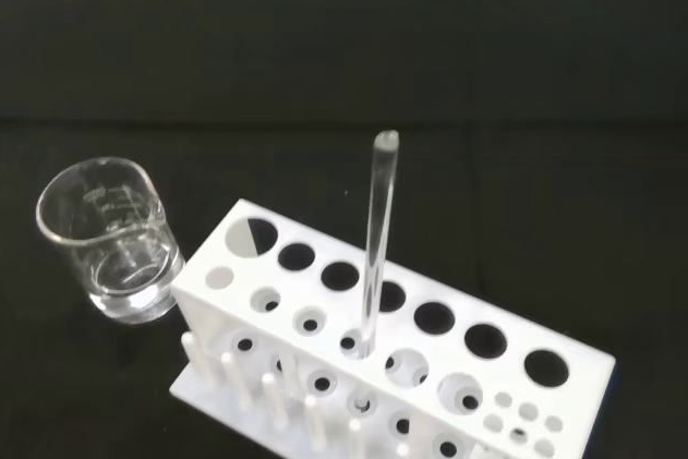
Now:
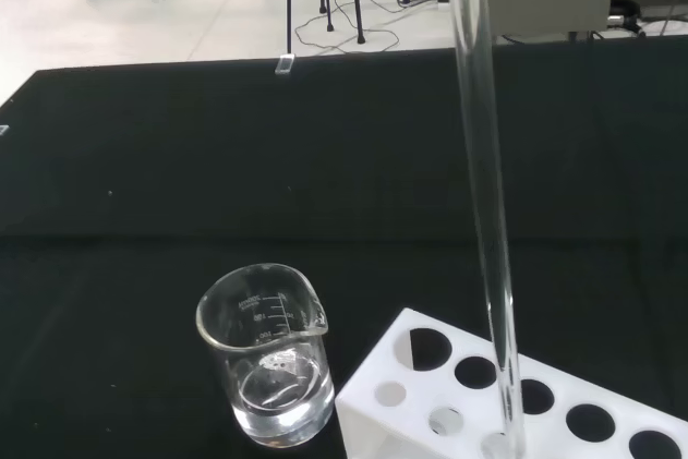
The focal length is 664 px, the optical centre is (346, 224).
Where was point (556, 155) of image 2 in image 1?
[410, 35]
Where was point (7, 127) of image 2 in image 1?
out of view
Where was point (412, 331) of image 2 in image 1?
[244, 221]
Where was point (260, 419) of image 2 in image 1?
[113, 301]
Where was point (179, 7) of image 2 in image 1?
out of view
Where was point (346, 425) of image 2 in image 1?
[183, 305]
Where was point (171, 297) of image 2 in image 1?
[26, 183]
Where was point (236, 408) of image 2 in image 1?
[89, 292]
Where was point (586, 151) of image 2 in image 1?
[437, 30]
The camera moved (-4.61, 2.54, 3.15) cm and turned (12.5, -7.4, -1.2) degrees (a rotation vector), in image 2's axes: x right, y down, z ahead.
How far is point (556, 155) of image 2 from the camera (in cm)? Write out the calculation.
Match in image 1: (410, 35)
Lens distortion: small
With the camera's turn undone = (410, 35) rotated by (-12.5, 7.4, 1.2) degrees = (497, 185)
Shift in x = 497 - 556 = -59 px
Pixels from centre = 497 - 346 = 151 px
Depth = (focal length * move right - pixels from centre * move ahead) / shift = (664 * (-4.61) - 151 * 3.15) / (-59) = (-3061.04 - 475.65) / (-59) = -3536.69 / (-59) = 59.9 cm
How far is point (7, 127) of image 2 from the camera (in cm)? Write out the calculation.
Match in image 1: out of view, so can't triangulate
Estimated depth ~ 77.4 cm
